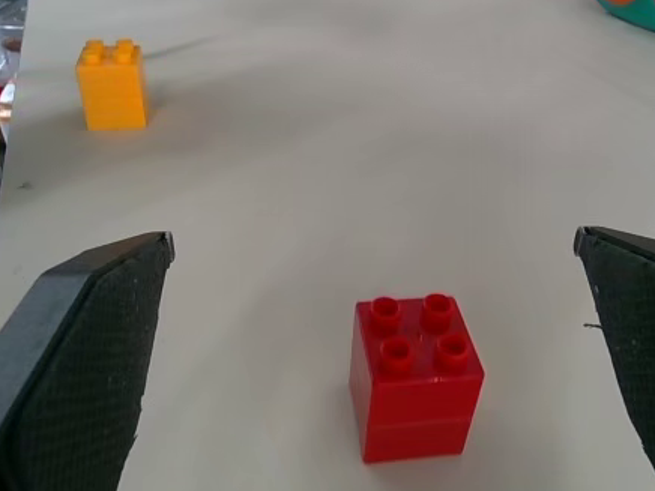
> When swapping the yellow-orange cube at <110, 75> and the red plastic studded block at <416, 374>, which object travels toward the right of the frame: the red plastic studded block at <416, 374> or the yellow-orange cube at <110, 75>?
the yellow-orange cube
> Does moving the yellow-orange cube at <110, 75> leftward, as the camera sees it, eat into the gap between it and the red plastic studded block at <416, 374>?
no
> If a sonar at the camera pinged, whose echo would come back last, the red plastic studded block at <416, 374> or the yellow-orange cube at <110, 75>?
the yellow-orange cube
